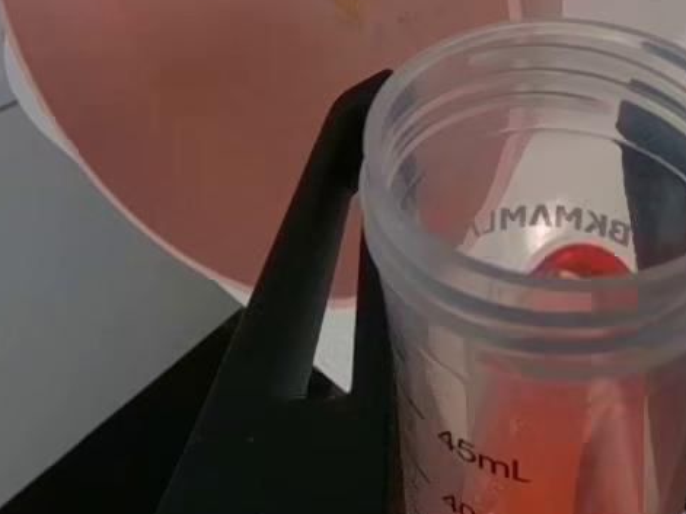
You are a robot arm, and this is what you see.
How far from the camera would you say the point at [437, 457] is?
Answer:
About 0.091 metres.
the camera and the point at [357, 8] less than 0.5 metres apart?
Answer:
Yes.
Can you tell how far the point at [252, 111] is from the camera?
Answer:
About 0.272 metres.
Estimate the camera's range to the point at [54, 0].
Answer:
About 0.250 metres.
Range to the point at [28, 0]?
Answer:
About 0.246 metres.
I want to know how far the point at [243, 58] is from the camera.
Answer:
About 0.274 metres.
